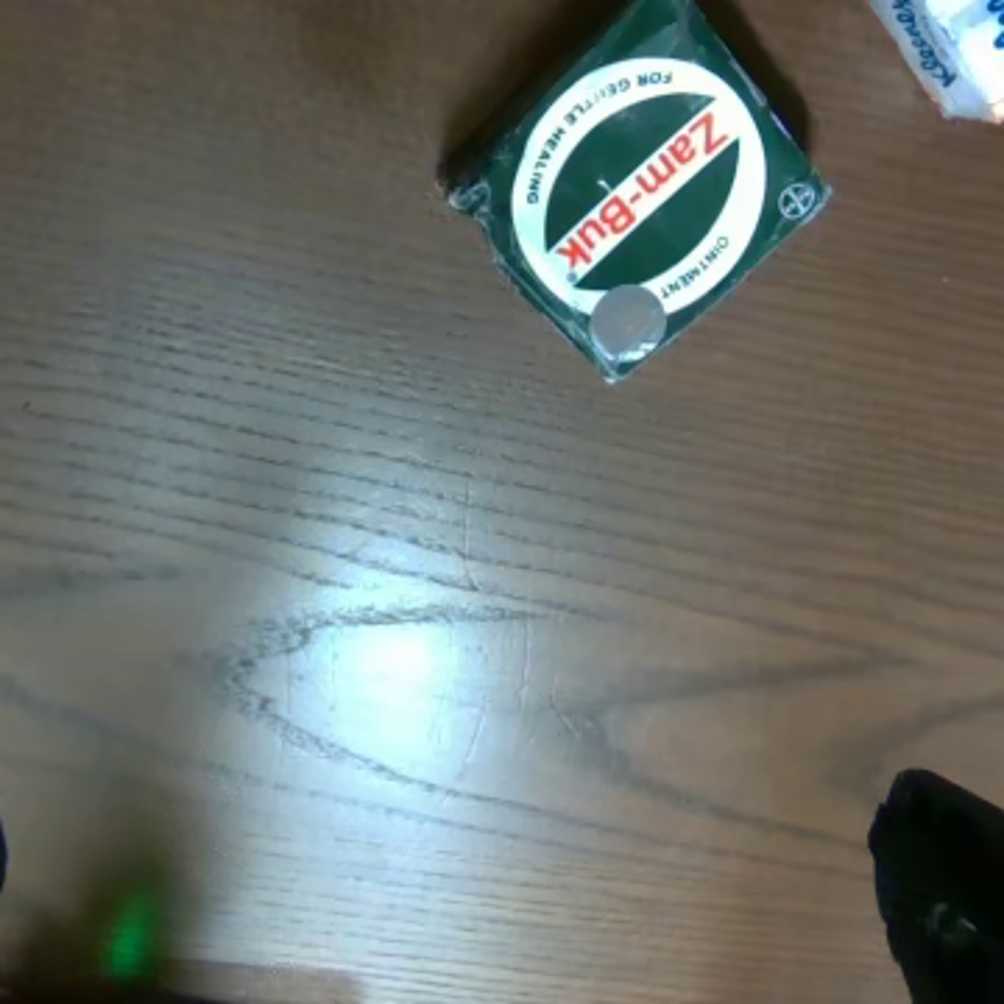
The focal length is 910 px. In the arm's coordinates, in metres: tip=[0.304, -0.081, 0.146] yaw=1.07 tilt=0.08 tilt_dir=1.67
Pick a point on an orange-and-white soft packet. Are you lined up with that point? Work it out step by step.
Orange-and-white soft packet: pixel (991, 51)
Where the gripper would land: (391, 390)
Error right in the image ~ 0.124 m
Error up in the image ~ 0.082 m
Image right, in the arm's axes = (cos(yaw), sin(yaw)) = (cos(1.07), sin(1.07)) = (0.480, 0.877)
Image up, in the arm's axes = (-sin(yaw), cos(yaw)) = (-0.877, 0.480)
Move = error right * image right + error up * image up = 0.124 * (0.480, 0.877) + 0.082 * (-0.877, 0.480) = (-0.012, 0.148) m
Target = tip + move = (0.304, -0.081) + (-0.012, 0.148) = (0.292, 0.067) m
Distance to move = sqrt((-0.012)**2 + 0.148**2) = 0.148 m
Lined up (within 0.02 m)? 0.148 >= 0.02, so no
